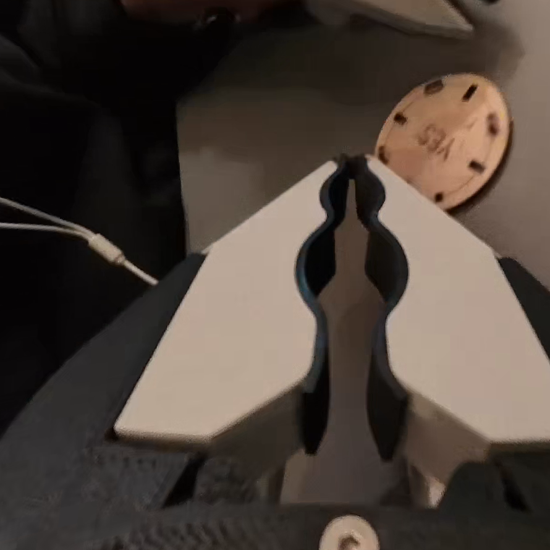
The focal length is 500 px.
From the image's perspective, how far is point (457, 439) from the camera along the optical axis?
6.6cm

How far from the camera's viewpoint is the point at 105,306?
0.247 m

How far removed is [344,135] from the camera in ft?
0.660

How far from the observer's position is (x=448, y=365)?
2.87 inches

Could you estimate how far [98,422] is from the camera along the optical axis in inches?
2.90

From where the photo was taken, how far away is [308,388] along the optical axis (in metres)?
0.073

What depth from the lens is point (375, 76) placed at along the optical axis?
0.640 feet

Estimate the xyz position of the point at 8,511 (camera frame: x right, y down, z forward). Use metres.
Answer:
(-0.028, 0.025, 0.066)

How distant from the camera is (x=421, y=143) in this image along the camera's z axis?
168 millimetres

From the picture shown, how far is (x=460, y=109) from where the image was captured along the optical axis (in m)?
0.158
